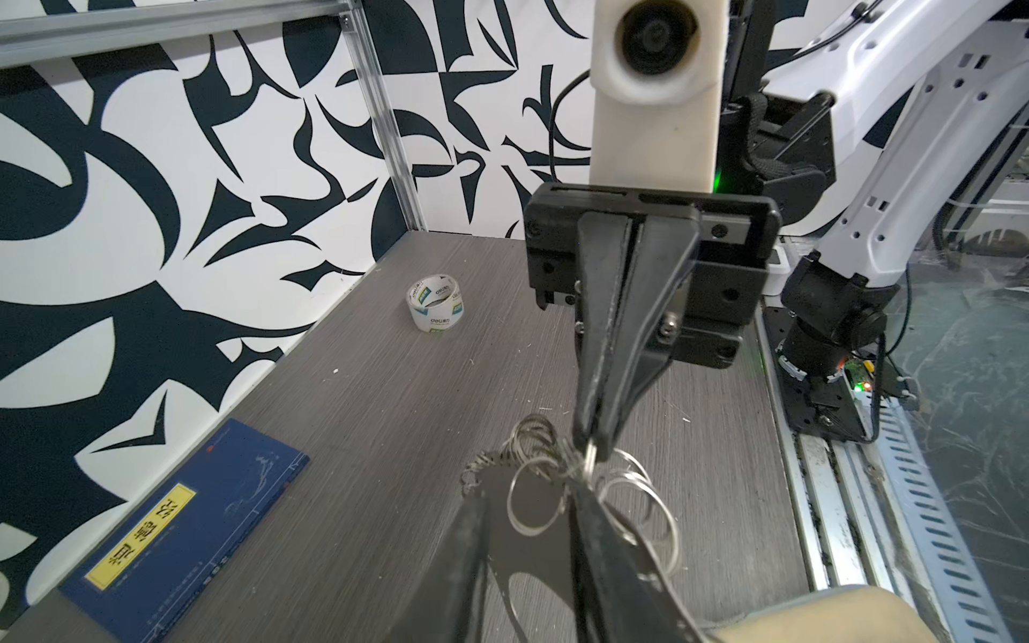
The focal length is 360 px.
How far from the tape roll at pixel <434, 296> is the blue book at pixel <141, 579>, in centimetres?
44.0 cm

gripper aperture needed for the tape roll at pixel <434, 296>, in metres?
0.083 m

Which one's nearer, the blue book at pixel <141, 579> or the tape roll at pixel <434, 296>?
the blue book

